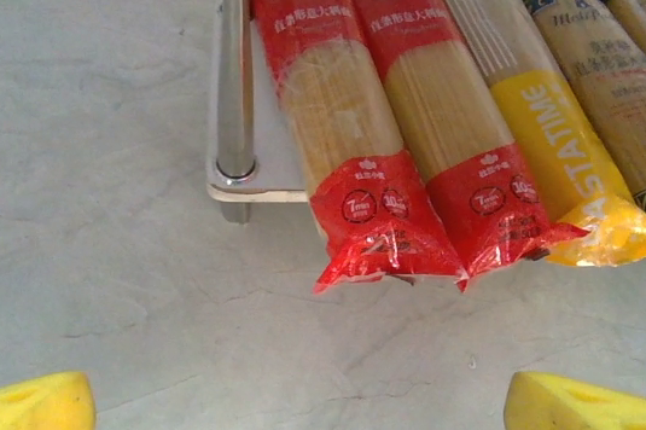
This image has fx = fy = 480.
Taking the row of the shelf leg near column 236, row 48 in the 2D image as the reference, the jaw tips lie below it.
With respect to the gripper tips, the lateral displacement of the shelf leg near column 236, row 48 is 28 mm left.
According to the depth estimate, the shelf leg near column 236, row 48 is 221 mm from the camera.
